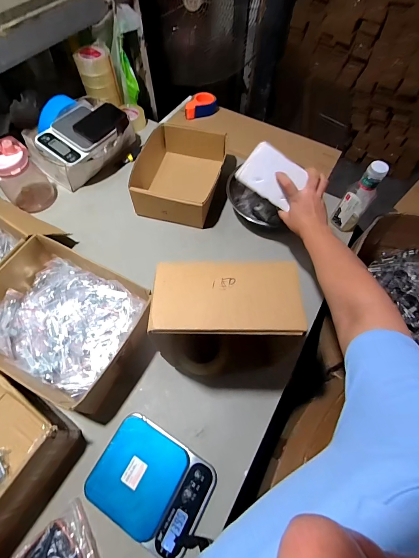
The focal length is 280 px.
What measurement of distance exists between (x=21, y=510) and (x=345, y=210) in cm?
89.1

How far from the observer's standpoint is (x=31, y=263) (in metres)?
0.645

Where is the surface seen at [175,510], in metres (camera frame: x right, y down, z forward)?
(-0.059, 0.387, 0.514)

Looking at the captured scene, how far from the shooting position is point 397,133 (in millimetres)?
1877

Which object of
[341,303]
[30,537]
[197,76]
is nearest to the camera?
[341,303]

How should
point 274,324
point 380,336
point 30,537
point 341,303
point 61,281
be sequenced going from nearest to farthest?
point 380,336 < point 274,324 < point 341,303 < point 30,537 < point 61,281

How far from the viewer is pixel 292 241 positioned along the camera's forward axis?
73.3cm

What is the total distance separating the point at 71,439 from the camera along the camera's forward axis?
53.2 cm

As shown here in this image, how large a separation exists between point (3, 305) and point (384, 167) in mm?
887

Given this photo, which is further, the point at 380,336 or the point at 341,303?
the point at 341,303

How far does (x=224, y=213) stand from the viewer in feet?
2.628

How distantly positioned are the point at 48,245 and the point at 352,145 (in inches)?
91.37

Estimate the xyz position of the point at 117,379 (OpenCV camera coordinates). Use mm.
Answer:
(-187, 199, 589)

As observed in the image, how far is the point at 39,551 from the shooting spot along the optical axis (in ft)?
1.603

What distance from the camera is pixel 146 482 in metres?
0.517

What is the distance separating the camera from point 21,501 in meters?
0.493

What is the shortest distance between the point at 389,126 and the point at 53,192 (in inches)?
84.96

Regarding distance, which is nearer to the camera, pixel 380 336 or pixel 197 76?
pixel 380 336

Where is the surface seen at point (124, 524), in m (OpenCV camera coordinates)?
(-0.140, 0.395, 0.494)

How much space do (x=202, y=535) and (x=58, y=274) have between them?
0.577 m

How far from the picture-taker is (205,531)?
1.669 ft

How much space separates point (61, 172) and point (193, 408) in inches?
28.09
